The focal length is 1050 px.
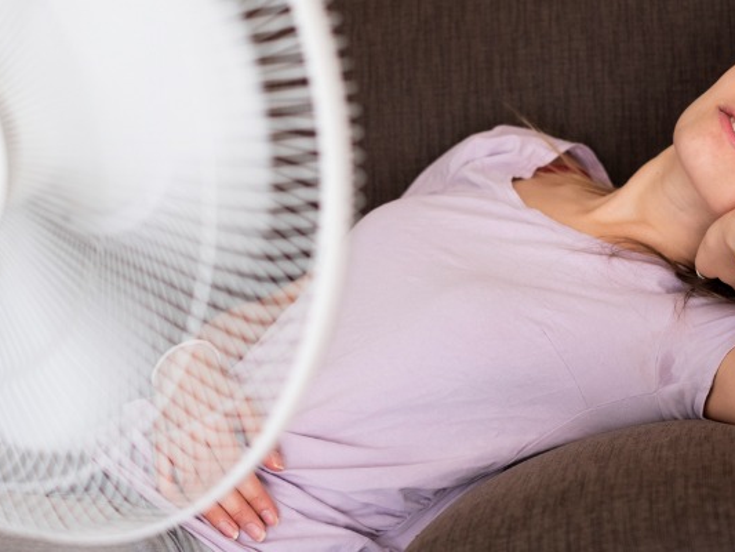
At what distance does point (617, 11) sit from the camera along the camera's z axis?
1536mm

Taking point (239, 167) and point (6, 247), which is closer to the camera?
point (239, 167)

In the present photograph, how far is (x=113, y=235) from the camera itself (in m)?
0.62

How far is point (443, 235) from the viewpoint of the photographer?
4.27 ft

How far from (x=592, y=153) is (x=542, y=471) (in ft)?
2.21

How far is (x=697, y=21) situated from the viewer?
4.98 feet

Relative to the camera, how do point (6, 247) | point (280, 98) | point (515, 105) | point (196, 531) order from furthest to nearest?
point (515, 105) → point (196, 531) → point (6, 247) → point (280, 98)

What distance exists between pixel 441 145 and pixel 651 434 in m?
0.73

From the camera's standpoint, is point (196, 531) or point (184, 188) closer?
point (184, 188)

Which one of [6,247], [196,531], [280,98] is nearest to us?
[280,98]

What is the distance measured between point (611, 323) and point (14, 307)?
69 centimetres

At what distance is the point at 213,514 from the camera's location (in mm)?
1122

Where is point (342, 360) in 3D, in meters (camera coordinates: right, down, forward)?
(-0.03, 0.10, 1.19)

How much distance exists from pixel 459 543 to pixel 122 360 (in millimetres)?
359

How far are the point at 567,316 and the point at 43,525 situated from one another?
2.19 feet

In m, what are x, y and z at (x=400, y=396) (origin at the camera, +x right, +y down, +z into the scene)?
(0.04, 0.13, 1.16)

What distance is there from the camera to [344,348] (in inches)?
47.4

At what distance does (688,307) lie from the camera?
3.78ft

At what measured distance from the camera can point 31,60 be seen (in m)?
0.58

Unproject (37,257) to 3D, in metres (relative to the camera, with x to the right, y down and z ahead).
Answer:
(-0.20, -0.01, 0.65)

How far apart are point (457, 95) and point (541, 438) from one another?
621 mm

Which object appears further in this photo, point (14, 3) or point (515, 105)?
point (515, 105)

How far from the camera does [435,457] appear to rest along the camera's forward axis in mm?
1164
